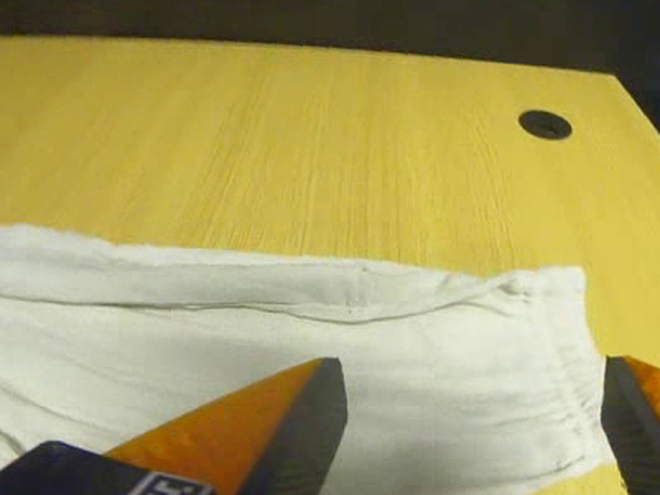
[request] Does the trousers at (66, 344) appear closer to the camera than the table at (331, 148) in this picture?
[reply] yes
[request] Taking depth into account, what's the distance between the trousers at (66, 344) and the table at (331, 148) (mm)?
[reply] 283 millimeters
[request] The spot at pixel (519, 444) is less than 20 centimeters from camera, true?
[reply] no
